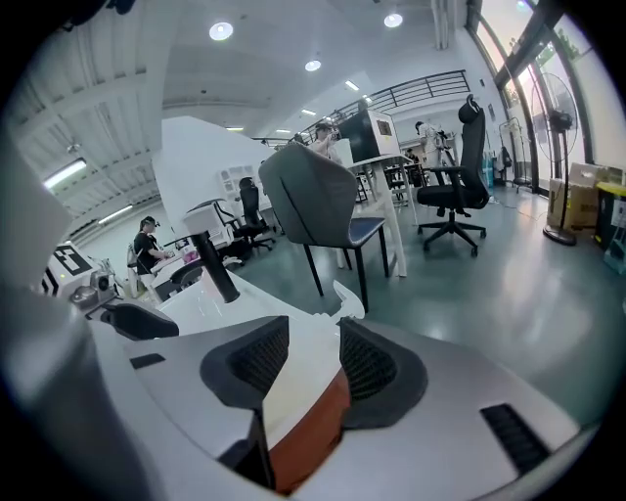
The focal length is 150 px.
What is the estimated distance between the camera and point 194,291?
1.462 ft

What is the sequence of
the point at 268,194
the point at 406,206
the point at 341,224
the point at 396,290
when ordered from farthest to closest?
the point at 406,206 > the point at 396,290 > the point at 268,194 > the point at 341,224

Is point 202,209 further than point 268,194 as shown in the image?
Yes

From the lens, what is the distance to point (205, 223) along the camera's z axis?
1573mm

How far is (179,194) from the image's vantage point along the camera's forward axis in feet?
7.257

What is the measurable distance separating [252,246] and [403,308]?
2.426 metres

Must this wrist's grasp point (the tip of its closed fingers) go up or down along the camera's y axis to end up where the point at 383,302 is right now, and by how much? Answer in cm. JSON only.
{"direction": "down", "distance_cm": 27.0}

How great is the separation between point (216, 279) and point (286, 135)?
27.688ft

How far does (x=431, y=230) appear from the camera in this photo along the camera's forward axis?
1.349 metres

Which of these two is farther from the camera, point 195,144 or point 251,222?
point 195,144

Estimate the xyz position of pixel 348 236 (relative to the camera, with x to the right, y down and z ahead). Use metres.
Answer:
(0.122, -0.033, 0.520)

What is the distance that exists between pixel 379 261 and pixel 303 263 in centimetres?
74.3

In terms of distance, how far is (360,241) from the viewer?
568 mm

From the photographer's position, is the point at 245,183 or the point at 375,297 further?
the point at 245,183

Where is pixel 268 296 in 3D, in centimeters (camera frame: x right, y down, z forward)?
(-9.5, 10.7, 29.2)

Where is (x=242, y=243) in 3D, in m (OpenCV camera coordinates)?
(-1.283, -0.041, 2.487)

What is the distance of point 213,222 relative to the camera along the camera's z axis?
1.621 m

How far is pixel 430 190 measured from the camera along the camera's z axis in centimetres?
101.6

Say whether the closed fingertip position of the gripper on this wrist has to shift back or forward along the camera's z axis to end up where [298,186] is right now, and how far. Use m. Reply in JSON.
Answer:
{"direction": "forward", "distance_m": 0.398}

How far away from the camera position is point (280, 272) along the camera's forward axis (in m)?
1.495

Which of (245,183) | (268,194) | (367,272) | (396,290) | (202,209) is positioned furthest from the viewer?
(245,183)

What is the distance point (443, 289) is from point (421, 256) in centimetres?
39.0

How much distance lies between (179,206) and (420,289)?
3.596m

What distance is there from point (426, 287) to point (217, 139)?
16.140 feet

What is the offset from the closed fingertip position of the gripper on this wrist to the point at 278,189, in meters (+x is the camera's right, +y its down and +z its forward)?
(-0.141, -0.284, 0.475)

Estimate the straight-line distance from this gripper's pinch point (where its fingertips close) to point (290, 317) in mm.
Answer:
138

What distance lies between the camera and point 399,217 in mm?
2035
